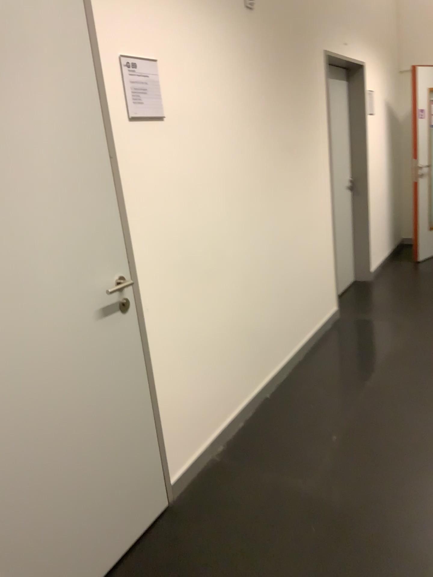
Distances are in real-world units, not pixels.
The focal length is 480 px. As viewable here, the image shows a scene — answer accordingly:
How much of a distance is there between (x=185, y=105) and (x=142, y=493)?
1618 millimetres

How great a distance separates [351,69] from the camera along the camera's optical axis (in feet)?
14.7

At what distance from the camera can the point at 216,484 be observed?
2.14 m

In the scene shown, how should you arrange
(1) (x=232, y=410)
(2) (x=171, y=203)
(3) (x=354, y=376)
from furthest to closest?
1. (3) (x=354, y=376)
2. (1) (x=232, y=410)
3. (2) (x=171, y=203)

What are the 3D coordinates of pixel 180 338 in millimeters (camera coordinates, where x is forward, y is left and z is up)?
(2139, 155, -247)

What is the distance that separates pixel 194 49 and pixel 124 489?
185 centimetres

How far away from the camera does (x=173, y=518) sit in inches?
77.4

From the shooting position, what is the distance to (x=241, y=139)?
2535mm

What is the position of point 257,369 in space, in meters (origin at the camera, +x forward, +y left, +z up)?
(2.84, -0.24, -0.51)

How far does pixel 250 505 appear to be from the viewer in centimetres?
199

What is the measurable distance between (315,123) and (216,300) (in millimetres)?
1773

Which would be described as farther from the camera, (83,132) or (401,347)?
(401,347)

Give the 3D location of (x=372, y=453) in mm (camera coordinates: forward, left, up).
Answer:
(2215, -717, -782)

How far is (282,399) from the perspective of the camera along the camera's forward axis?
110 inches

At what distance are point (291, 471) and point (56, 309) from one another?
130 cm

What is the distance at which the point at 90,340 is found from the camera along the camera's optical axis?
1651 millimetres

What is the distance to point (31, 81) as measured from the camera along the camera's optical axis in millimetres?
1410

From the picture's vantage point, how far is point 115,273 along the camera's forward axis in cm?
175

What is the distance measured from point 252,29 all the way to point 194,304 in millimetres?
1538

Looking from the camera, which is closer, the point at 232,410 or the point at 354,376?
the point at 232,410

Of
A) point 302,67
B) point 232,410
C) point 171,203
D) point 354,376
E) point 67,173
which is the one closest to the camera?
point 67,173

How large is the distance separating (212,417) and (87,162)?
55.6 inches

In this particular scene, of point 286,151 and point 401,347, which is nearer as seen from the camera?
point 286,151
